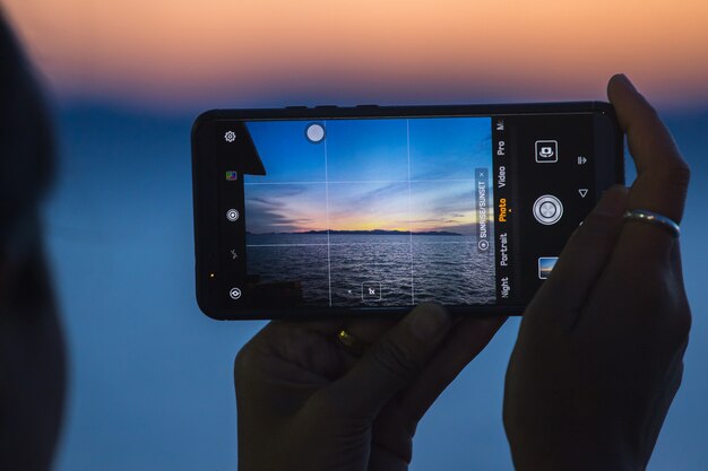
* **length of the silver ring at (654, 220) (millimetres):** 20
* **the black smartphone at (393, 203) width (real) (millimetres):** 80
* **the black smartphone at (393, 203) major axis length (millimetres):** 169
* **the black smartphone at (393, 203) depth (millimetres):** 309
